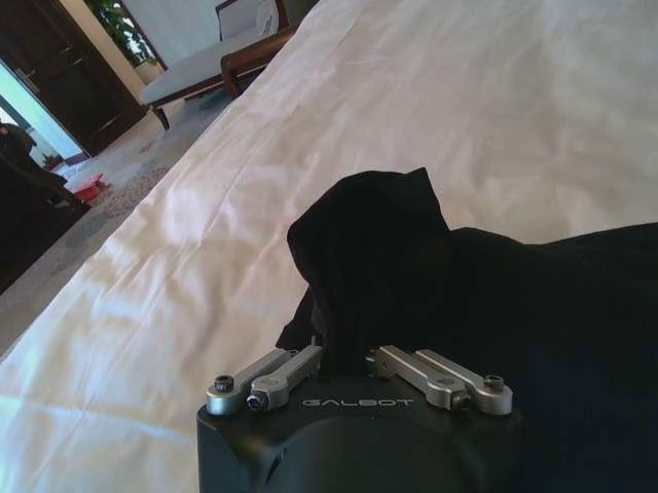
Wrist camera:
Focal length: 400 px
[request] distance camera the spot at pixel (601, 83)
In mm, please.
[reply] about 395 millimetres
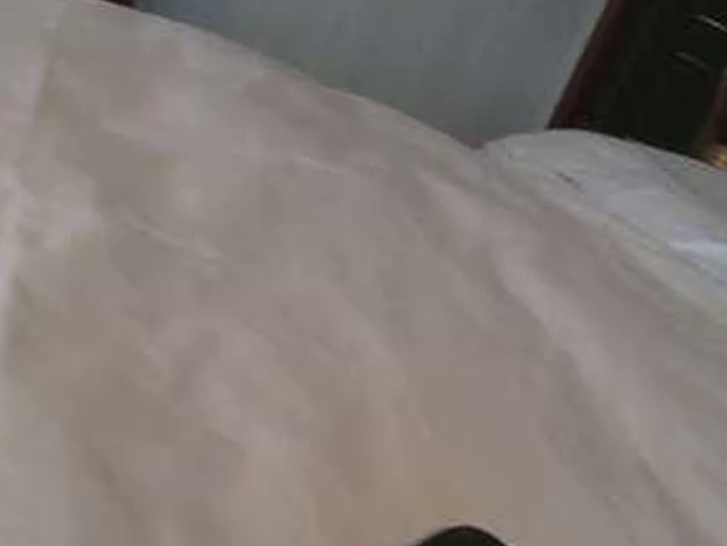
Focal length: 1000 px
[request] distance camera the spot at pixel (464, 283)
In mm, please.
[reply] about 751 millimetres
